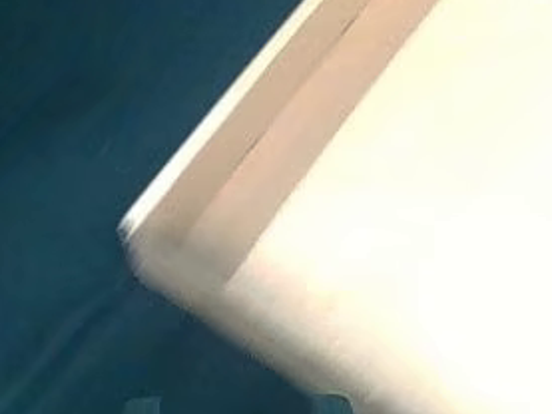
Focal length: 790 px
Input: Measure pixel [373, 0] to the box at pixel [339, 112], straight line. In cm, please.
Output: ~5.6 cm
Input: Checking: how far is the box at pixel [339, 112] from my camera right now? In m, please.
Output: ~0.296 m
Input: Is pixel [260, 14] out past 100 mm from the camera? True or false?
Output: true
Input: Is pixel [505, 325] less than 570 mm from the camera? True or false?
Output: true
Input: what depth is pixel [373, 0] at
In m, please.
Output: ~0.320 m
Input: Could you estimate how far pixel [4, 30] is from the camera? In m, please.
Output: ~0.304 m
